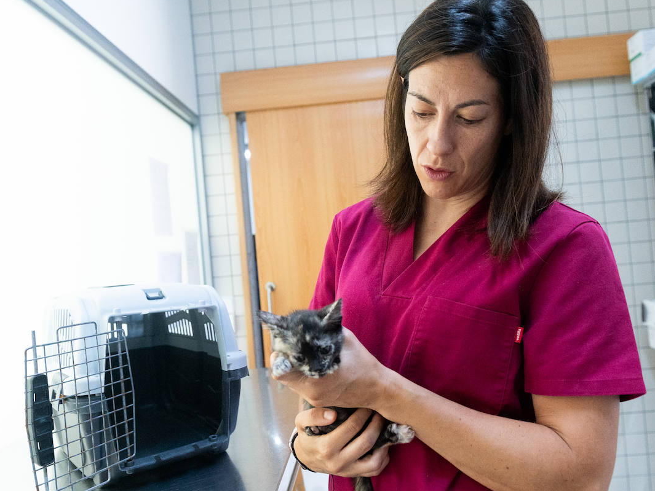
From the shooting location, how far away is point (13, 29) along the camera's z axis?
5.45 feet

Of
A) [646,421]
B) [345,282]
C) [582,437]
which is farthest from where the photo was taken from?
[646,421]

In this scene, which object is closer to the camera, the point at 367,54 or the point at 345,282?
the point at 345,282

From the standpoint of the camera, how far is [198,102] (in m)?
3.41

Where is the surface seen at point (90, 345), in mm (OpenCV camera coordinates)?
(-525, 222, 1133)

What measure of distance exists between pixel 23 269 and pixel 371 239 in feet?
3.90

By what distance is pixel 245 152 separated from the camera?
344 centimetres

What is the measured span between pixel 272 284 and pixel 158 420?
1893mm

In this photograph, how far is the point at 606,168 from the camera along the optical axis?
10.6 feet

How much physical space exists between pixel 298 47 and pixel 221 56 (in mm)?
511

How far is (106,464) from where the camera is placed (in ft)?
3.61

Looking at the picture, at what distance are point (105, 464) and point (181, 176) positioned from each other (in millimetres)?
2231

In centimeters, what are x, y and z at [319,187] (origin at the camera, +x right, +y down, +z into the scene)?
(-5, -38, 331)

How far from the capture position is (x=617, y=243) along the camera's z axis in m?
3.21

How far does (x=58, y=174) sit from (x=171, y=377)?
2.97ft

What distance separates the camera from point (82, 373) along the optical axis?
3.56 ft

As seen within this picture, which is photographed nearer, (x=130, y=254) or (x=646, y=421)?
(x=130, y=254)

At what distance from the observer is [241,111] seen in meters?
3.33

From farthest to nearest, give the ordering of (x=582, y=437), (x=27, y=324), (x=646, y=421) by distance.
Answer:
(x=646, y=421) > (x=27, y=324) > (x=582, y=437)

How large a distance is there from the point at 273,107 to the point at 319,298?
2.38m

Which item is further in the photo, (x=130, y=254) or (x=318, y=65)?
(x=318, y=65)

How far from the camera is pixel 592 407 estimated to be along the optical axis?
80 centimetres

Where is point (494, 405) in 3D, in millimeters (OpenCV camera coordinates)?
(289, 278, 870)
